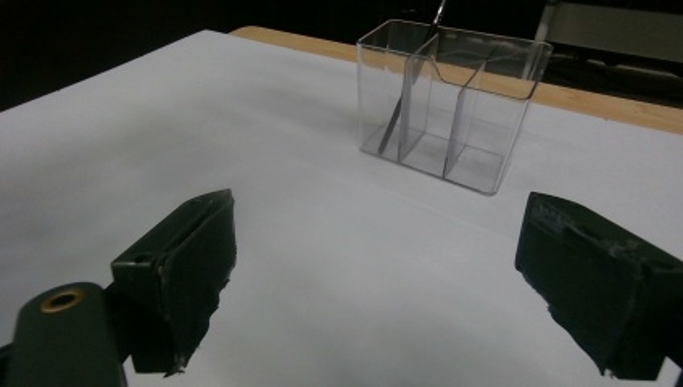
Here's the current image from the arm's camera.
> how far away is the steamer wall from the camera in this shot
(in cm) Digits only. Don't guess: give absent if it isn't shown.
absent
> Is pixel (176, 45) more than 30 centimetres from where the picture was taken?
yep
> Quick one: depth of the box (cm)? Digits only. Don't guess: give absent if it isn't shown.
24.6
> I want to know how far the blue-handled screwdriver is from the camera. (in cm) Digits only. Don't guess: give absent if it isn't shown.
absent
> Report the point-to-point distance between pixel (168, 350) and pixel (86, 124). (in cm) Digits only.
42.4
